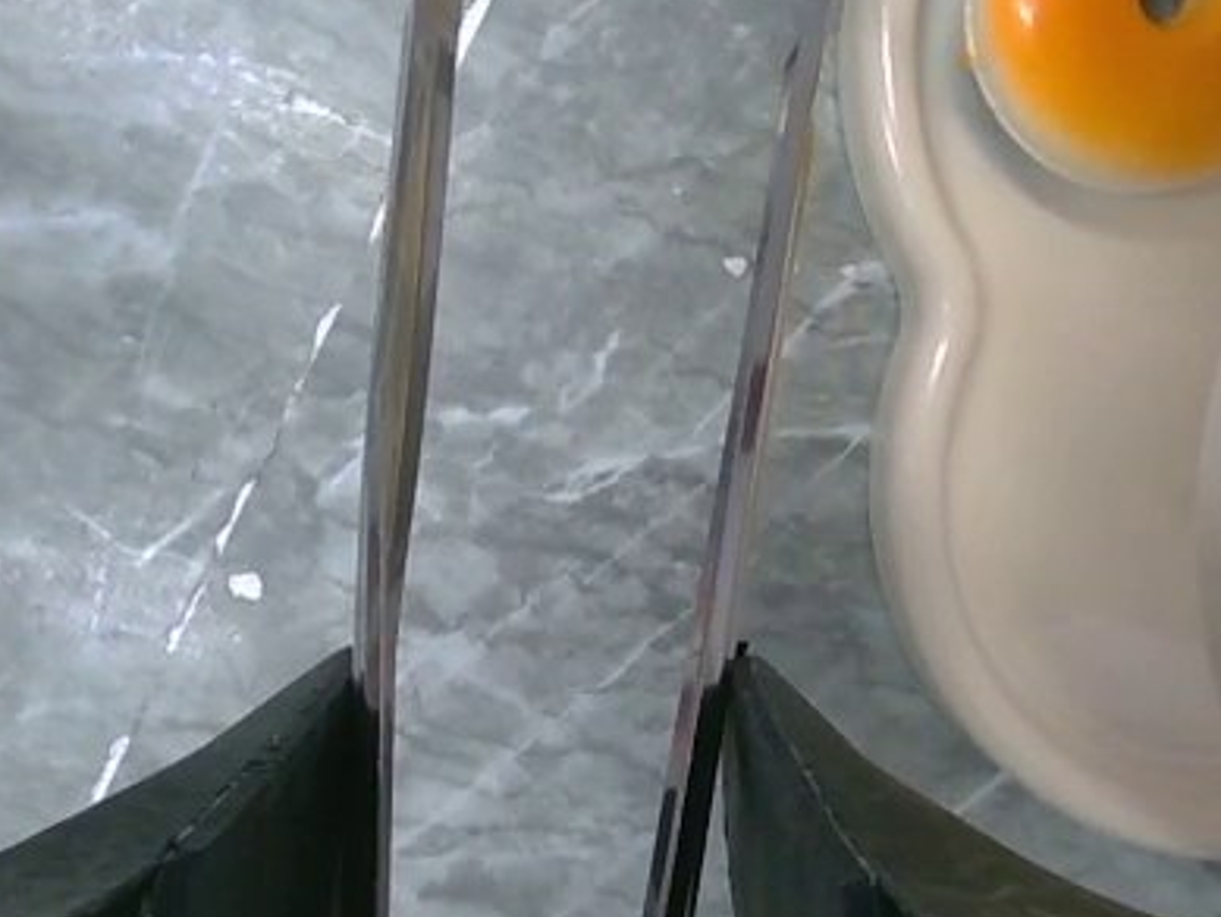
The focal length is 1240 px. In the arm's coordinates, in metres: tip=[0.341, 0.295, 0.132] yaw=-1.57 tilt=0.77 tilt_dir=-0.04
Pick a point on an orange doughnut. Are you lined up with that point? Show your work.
Orange doughnut: at (1115, 39)
Where the gripper would land if lowered vertically: (554, 555)
Gap right in the image ≈ 0.100 m
Gap up in the image ≈ 0.097 m
Image right, in the arm's axes = (cos(yaw), sin(yaw)) = (cos(-1.57), sin(-1.57)) = (0.001, -1.000)
Image up, in the arm's axes = (-sin(yaw), cos(yaw)) = (1.000, 0.001)
Move = gap right × image right + gap up × image up = 0.100 × (0.001, -1.000) + 0.097 × (1.000, 0.001) = (0.097, -0.100) m
New position = tip + move = (0.341, 0.295) + (0.097, -0.100) = (0.438, 0.195) m
Distance to move = √(0.097² + (-0.100)²) = 0.139 m
Lined up (within 0.02 m)? 0.139 ≥ 0.02, so no
